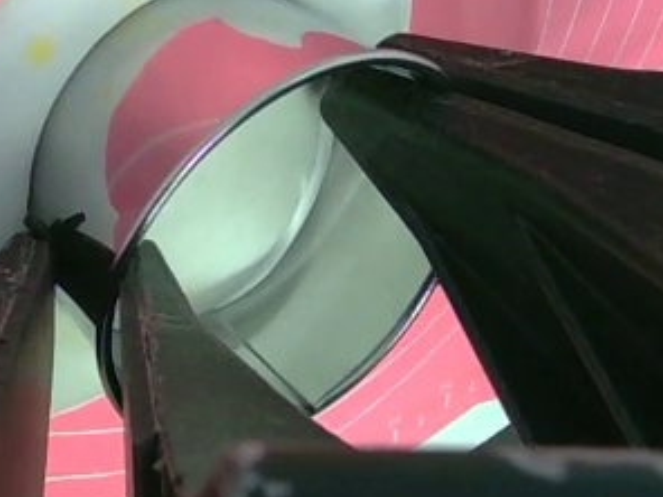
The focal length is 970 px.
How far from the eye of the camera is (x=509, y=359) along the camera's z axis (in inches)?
6.19

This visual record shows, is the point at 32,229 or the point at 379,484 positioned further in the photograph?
the point at 32,229

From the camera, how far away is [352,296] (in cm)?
18.3

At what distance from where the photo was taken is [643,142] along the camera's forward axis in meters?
0.139

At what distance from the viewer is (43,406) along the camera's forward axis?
0.409 feet

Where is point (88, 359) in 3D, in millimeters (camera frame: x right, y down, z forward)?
(-43, 20, 169)

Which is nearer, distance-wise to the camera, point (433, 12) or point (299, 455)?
point (299, 455)

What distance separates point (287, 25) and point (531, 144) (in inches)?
1.54

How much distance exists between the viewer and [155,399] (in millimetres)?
84

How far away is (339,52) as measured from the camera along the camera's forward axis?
0.149m

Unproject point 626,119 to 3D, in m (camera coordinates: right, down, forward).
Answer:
(0.038, -0.018, 0.139)

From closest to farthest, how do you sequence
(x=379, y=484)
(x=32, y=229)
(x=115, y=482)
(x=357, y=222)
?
(x=379, y=484)
(x=32, y=229)
(x=357, y=222)
(x=115, y=482)

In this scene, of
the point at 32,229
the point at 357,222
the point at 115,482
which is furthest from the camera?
the point at 115,482

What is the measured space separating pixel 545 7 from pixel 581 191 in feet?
0.287

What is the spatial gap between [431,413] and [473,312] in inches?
5.06

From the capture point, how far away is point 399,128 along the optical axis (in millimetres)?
146

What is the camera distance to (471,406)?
29.6cm

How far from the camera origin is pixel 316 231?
0.597 ft

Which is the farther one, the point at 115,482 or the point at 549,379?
the point at 115,482

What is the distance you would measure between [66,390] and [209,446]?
104mm

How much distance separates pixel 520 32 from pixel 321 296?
2.71 inches

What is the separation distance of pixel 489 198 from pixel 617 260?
0.020 m

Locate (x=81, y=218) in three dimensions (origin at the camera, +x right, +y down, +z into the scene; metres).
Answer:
(-0.036, -0.004, 0.136)
